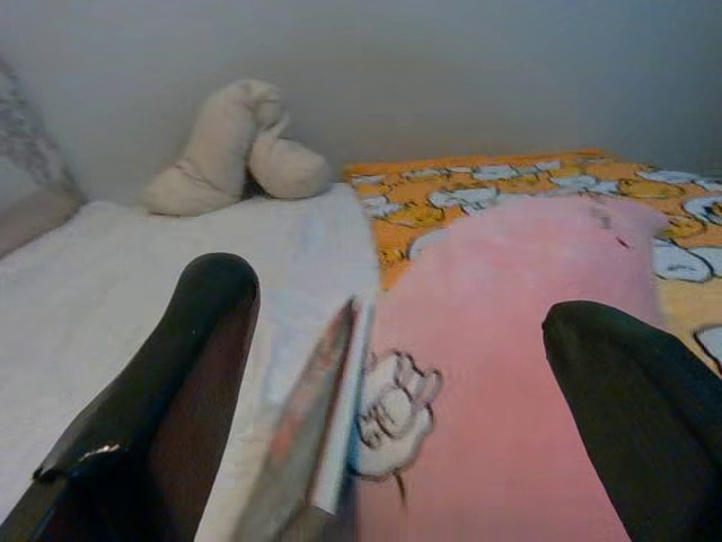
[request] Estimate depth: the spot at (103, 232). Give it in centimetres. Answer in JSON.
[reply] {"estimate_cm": 106}
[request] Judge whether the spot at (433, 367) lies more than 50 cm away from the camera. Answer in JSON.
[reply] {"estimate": false}
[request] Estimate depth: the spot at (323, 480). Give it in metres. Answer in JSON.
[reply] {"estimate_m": 0.23}
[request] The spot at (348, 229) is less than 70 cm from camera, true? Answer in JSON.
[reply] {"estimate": false}
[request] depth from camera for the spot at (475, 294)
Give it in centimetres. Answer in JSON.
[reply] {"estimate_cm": 31}
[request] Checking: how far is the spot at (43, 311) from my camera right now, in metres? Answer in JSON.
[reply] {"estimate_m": 0.70}
